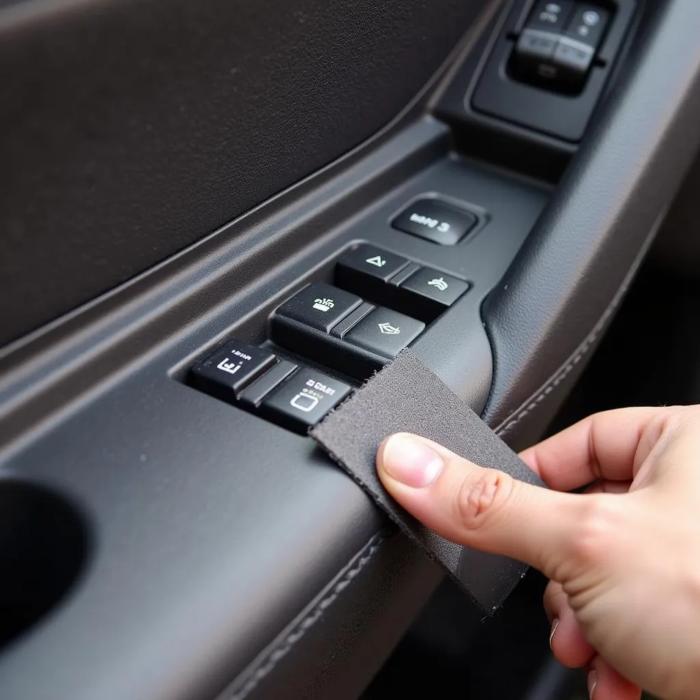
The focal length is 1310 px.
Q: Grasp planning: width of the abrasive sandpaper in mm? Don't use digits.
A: Thirty-seven millimetres.
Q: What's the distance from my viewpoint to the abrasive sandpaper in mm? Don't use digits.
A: Three hundred sixty-one millimetres.
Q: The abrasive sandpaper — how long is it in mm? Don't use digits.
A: Seventy millimetres.
